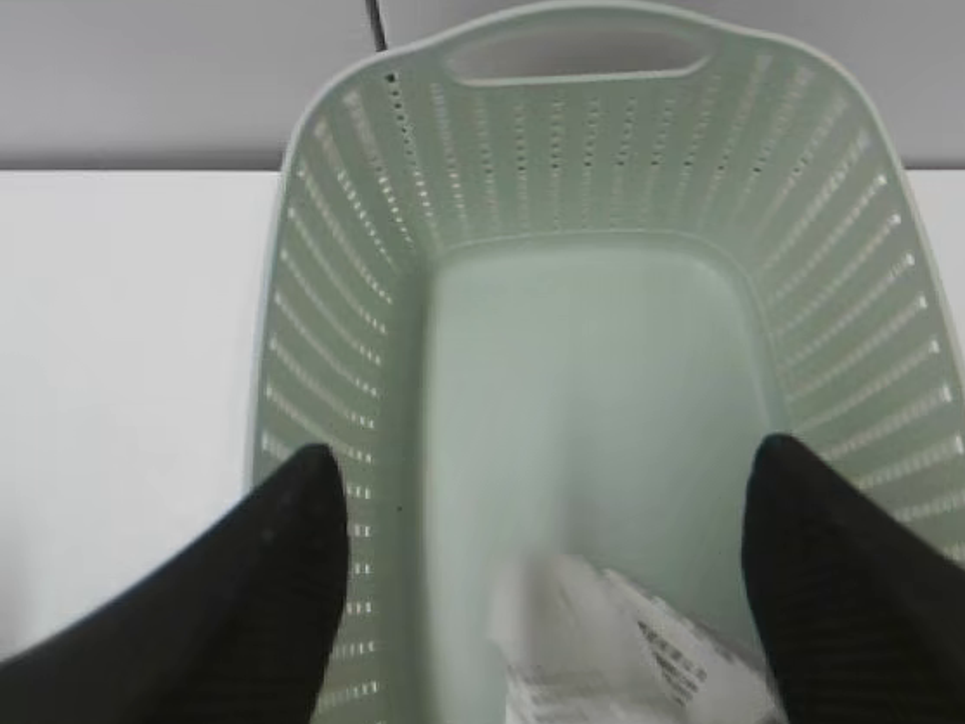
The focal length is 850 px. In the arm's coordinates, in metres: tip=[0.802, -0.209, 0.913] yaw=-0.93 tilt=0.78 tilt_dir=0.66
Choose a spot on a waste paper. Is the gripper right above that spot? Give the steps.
Waste paper: pixel (624, 672)
Going straight down, the gripper lands at: (552, 575)
Gap right in the picture ≈ 0.020 m
Gap up in the picture ≈ -0.026 m
Picture right, in the arm's axes = (cos(yaw), sin(yaw)) = (cos(-0.93), sin(-0.93)) = (0.598, -0.802)
Picture up, in the arm's axes = (-sin(yaw), cos(yaw)) = (0.802, 0.598)
Move = gap right * picture right + gap up * picture up = 0.020 * (0.598, -0.802) + (-0.026) * (0.802, 0.598) = (-0.009, -0.032) m
New position = tip + move = (0.802, -0.209) + (-0.009, -0.032) = (0.793, -0.241) m
Distance to move = sqrt((-0.009)^2 + (-0.032)^2) = 0.033 m
Lined up (within 0.02 m)? 0.033 >= 0.02, so no
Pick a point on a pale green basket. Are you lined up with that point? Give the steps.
Pale green basket: pixel (347, 205)
Going straight down, the gripper lands at: (552, 575)
Gap right in the picture ≈ -0.052 m
Gap up in the picture ≈ 0.090 m
Picture right, in the arm's axes = (cos(yaw), sin(yaw)) = (cos(-0.93), sin(-0.93)) = (0.598, -0.802)
Picture up, in the arm's axes = (-sin(yaw), cos(yaw)) = (0.802, 0.598)
Move = gap right * picture right + gap up * picture up = -0.052 * (0.598, -0.802) + 0.090 * (0.802, 0.598) = (0.041, 0.096) m
New position = tip + move = (0.802, -0.209) + (0.041, 0.096) = (0.843, -0.113) m
Distance to move = sqrt(0.041^2 + 0.096^2) = 0.104 m
Lined up (within 0.02 m)? 0.104 >= 0.02, so no
